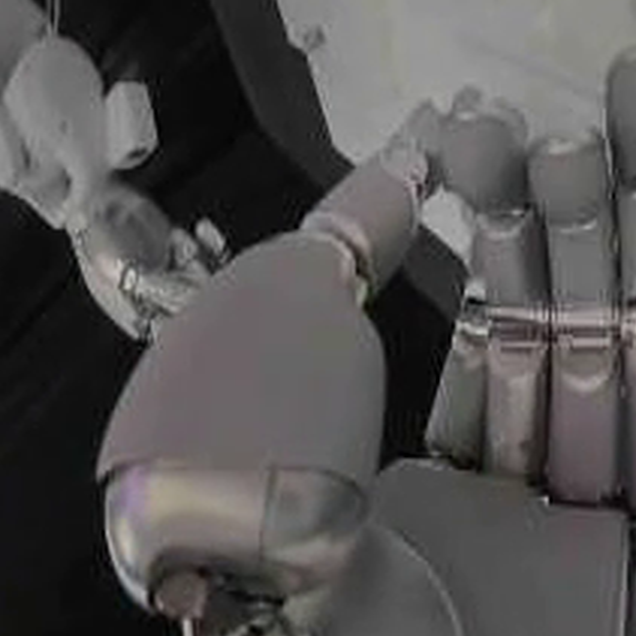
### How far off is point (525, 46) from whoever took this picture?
about 139 millimetres

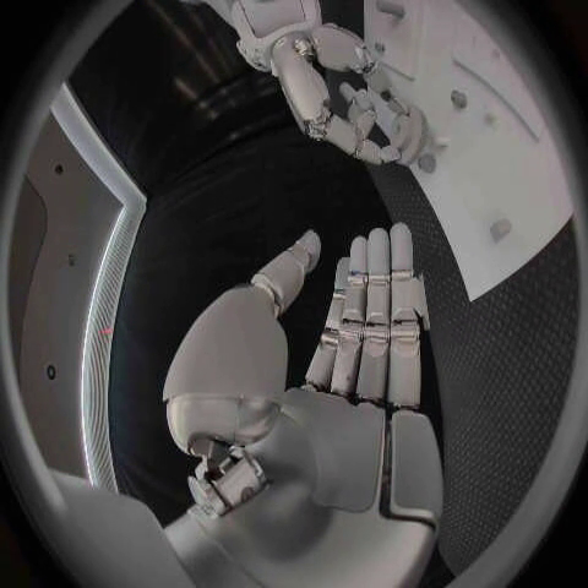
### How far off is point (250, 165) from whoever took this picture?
about 1164 millimetres

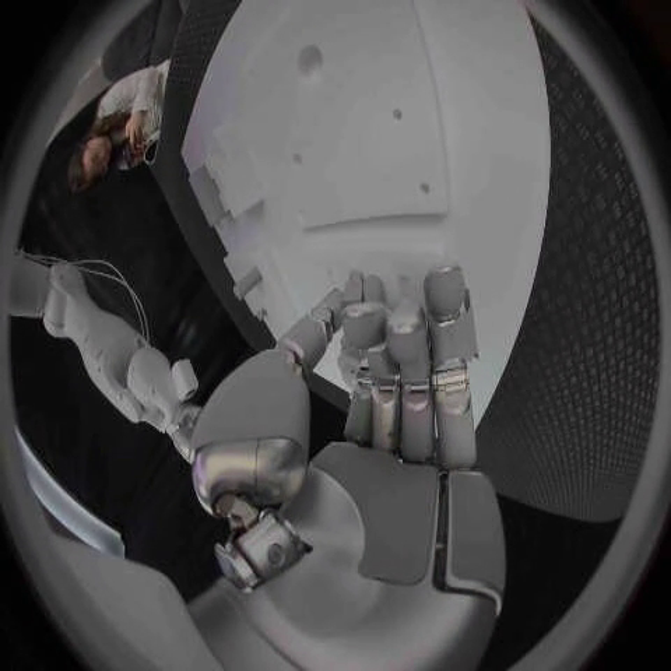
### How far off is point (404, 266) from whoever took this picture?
about 111 millimetres

